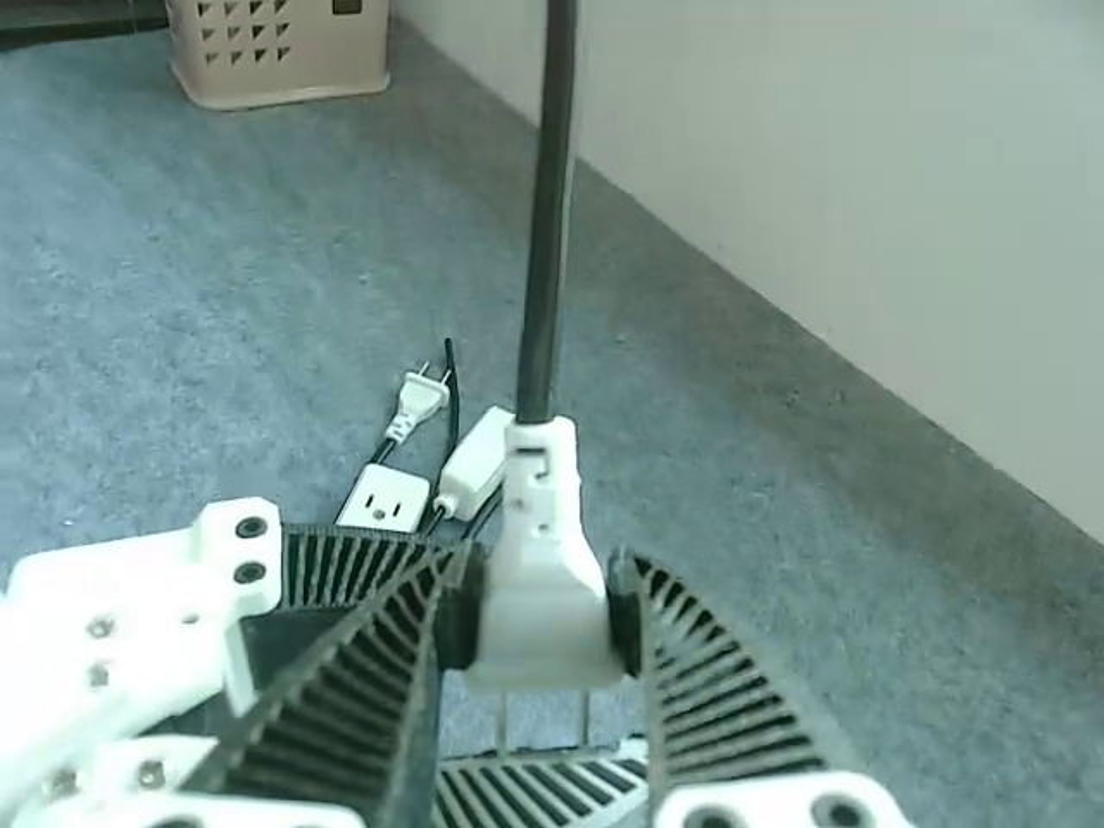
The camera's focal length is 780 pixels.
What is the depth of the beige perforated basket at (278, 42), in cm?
52.1
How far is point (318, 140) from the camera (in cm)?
52.6
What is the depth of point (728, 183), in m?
0.51
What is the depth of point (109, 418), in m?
0.35
